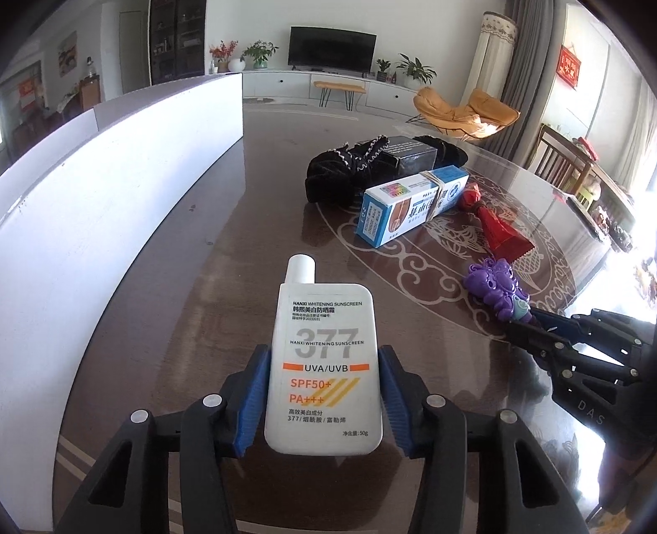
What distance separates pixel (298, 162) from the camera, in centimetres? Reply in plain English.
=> Pixel (298, 162) is at a depth of 28.0 cm.
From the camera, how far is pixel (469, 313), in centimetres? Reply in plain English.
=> The estimated depth of pixel (469, 313) from the camera is 16.5 cm.
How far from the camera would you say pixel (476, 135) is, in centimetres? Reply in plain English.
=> Along the camera's viewing axis, pixel (476, 135) is 152.7 cm out.
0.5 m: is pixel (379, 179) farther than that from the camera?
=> No.
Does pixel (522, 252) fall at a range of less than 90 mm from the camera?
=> No.
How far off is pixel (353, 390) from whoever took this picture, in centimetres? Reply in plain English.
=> The distance from the camera to pixel (353, 390) is 9.7 cm.
